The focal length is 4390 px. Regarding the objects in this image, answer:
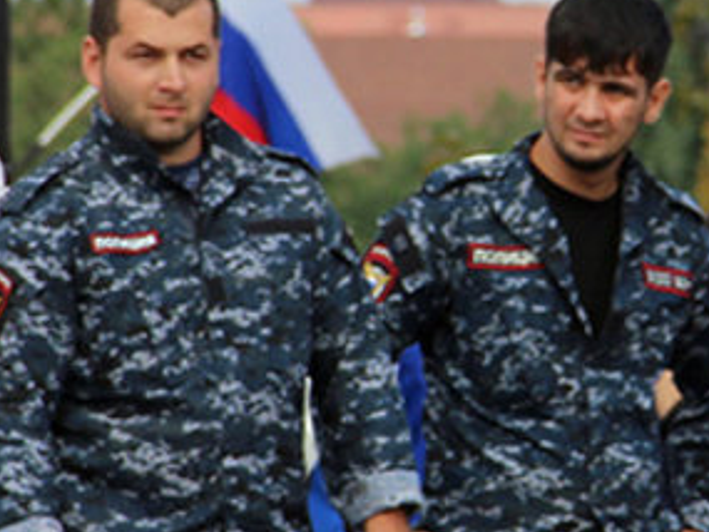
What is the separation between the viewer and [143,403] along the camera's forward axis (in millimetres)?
6841

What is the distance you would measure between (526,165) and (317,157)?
6.16 meters

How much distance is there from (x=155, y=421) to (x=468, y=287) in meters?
1.57

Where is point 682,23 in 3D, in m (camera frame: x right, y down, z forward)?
(4.79, -3.54, 64.24)

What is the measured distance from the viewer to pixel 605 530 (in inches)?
321

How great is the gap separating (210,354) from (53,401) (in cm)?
26

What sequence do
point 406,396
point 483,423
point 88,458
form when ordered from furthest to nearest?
1. point 406,396
2. point 483,423
3. point 88,458

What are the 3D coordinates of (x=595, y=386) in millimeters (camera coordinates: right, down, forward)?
(449, 225, 8203)

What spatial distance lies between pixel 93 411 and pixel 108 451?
0.31 ft

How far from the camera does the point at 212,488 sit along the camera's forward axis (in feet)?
22.3

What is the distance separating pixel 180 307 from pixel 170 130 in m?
0.30

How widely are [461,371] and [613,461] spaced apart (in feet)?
1.09

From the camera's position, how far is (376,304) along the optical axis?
7683 millimetres

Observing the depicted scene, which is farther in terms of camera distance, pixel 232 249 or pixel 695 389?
pixel 695 389

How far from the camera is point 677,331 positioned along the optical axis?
27.9ft

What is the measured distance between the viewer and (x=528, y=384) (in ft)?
26.7

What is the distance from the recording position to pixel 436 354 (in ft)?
27.4

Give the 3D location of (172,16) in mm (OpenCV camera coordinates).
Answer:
(-290, -399, 6997)

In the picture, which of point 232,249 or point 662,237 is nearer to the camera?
point 232,249

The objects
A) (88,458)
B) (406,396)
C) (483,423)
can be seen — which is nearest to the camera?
(88,458)

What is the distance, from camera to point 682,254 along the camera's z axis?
27.7 feet

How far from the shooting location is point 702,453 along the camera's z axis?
864cm

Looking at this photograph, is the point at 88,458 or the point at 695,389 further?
the point at 695,389
